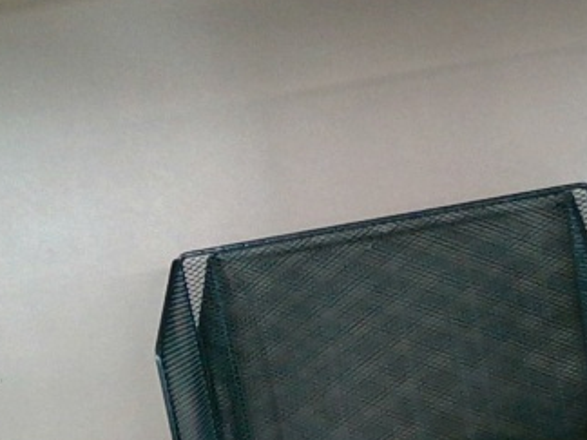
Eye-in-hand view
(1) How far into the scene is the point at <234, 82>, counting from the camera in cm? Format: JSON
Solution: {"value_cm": 48.5}
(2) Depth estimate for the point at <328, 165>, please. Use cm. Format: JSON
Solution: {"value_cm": 47.4}
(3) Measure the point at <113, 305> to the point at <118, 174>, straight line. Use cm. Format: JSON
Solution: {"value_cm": 9.0}
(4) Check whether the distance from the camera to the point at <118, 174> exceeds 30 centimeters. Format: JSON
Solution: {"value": true}
